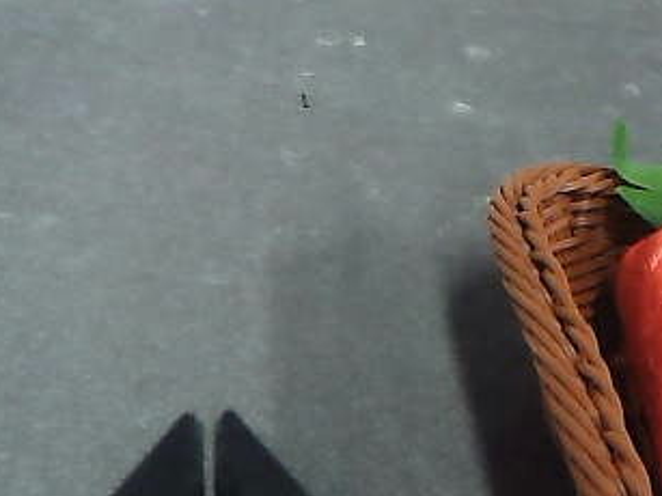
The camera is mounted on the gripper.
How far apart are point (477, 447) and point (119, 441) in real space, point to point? ~0.11 m
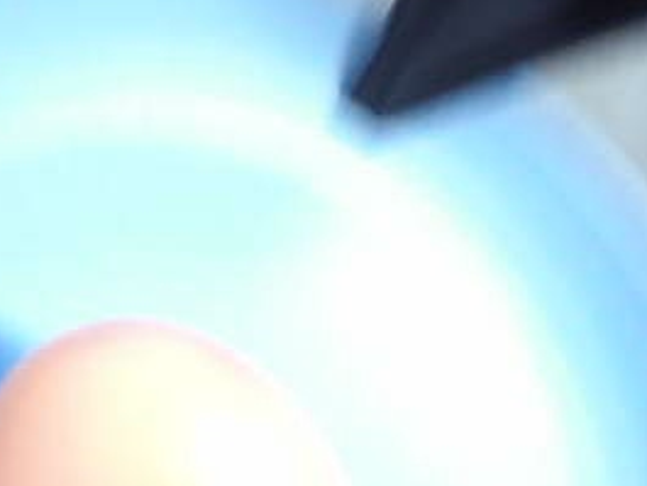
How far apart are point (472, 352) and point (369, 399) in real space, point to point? ~0.03 m
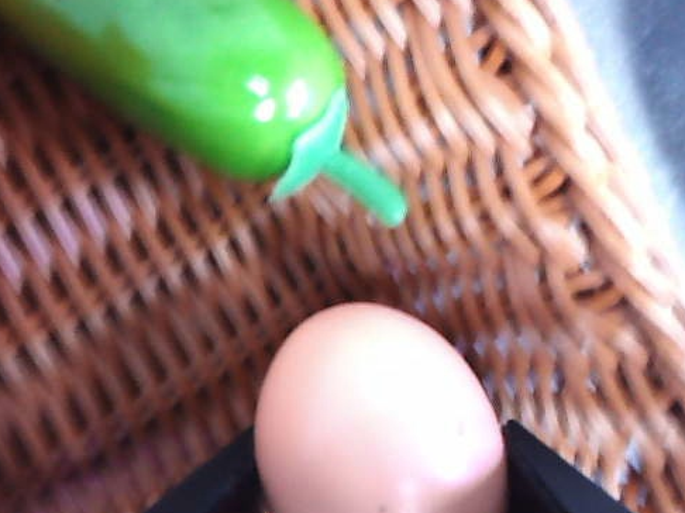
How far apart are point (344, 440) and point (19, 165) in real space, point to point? ~0.08 m
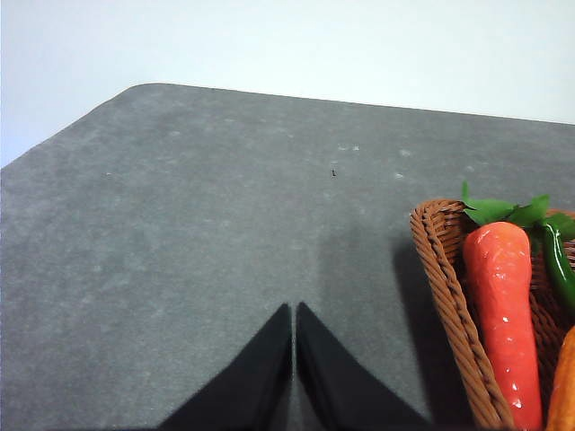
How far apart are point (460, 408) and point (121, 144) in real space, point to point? ~0.45 m
